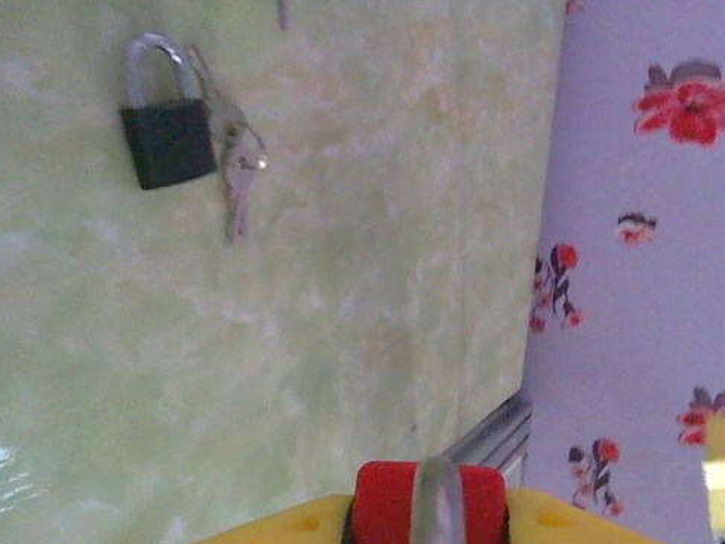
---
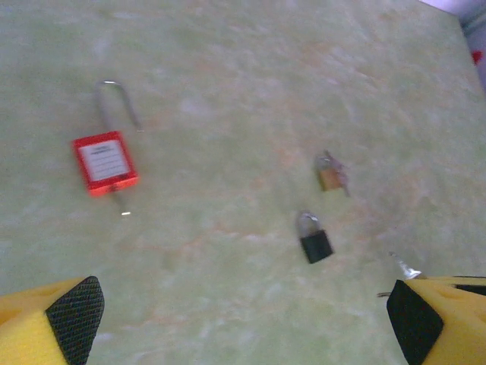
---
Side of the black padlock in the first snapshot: left.
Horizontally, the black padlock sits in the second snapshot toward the right.
